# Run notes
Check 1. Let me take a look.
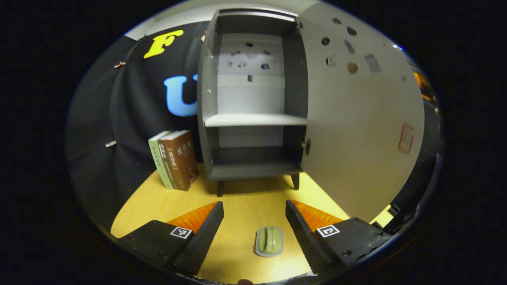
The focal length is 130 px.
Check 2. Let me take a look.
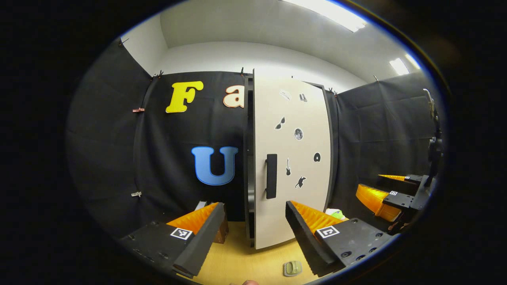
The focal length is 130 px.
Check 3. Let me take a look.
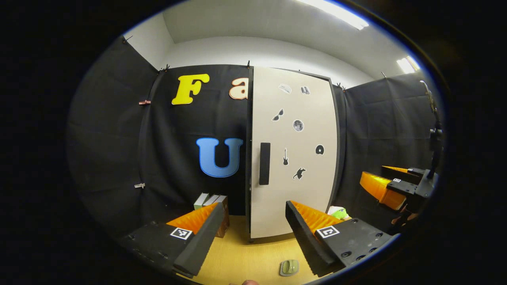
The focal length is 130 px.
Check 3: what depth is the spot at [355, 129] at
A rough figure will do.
about 915 mm

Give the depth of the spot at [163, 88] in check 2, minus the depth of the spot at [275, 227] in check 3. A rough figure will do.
379 mm

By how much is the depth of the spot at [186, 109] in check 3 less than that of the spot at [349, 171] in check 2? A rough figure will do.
138 mm

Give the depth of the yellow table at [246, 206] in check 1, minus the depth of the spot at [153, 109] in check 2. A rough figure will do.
-327 mm

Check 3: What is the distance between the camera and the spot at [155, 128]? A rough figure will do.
about 742 mm

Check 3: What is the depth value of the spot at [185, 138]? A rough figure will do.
about 812 mm

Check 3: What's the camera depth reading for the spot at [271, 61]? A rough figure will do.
about 965 mm

